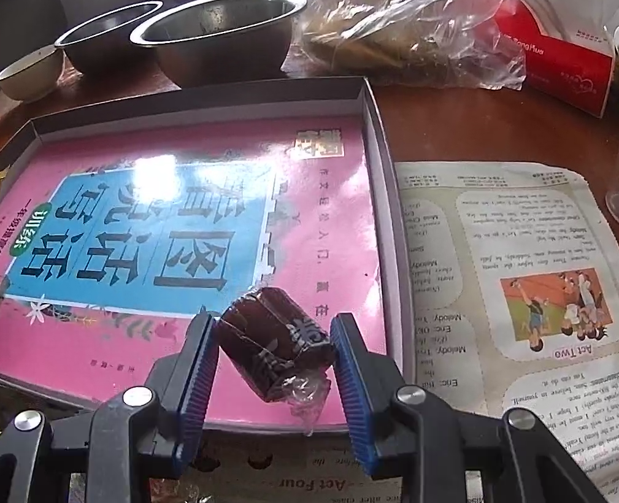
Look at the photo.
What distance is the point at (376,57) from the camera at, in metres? 0.299 metres.
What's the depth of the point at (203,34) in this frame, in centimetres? 35.7 centimetres.
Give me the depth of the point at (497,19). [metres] 0.284 metres.
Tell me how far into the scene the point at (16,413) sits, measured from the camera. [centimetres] 13.7 centimetres.
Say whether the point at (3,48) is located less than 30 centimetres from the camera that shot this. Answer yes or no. No.
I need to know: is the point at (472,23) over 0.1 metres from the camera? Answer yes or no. Yes.
